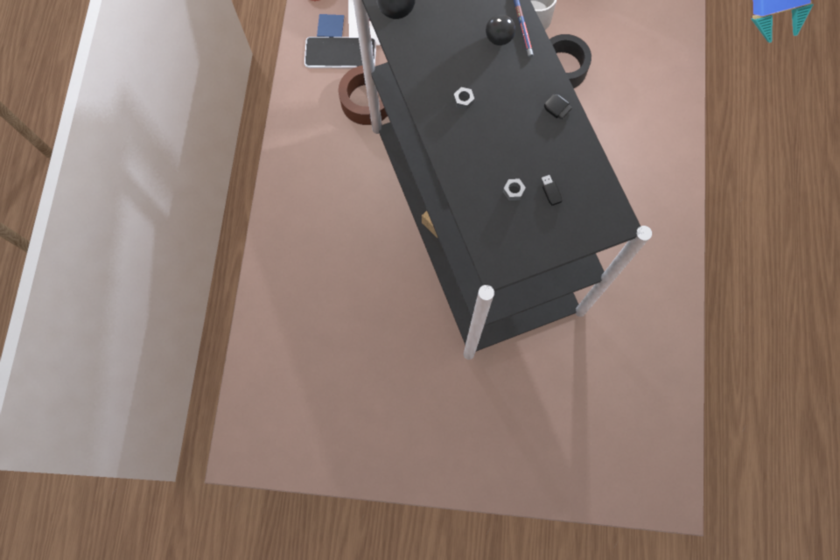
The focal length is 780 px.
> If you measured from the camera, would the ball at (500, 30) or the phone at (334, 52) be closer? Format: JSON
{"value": "ball"}
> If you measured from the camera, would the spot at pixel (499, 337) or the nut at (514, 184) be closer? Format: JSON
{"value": "nut at (514, 184)"}
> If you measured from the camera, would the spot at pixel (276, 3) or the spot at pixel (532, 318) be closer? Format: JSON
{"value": "spot at pixel (532, 318)"}
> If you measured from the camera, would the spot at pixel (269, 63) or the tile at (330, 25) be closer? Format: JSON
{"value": "tile at (330, 25)"}
